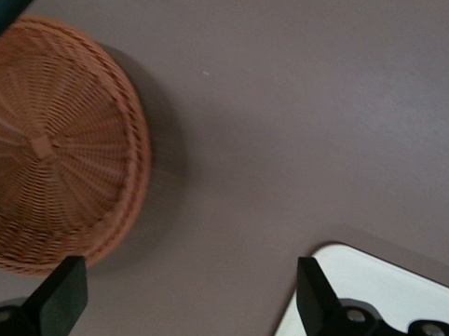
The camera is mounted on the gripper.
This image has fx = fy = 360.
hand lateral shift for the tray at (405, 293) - right: 21.8 cm
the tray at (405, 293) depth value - 39.9 cm
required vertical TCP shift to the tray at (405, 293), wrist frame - down: 15.0 cm
